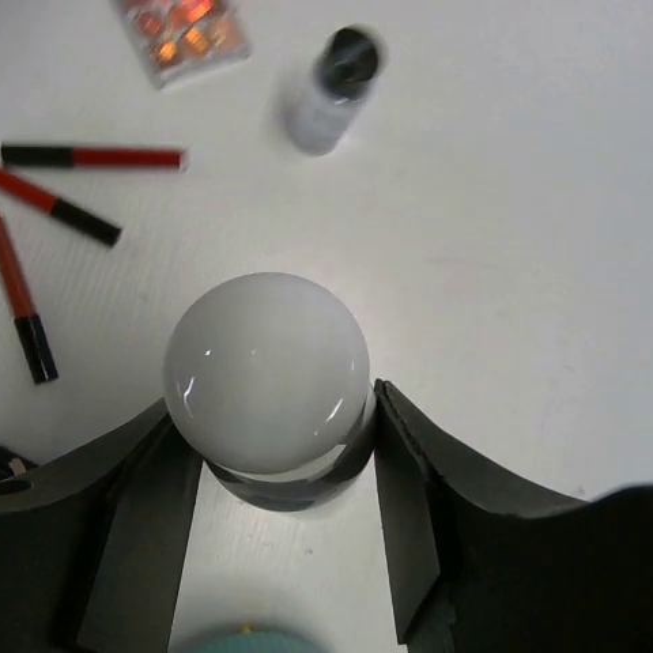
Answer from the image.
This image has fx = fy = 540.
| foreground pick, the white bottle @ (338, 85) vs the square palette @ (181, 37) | The white bottle. |
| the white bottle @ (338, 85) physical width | 1.3 inches. |
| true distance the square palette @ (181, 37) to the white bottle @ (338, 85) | 5.1 inches. |
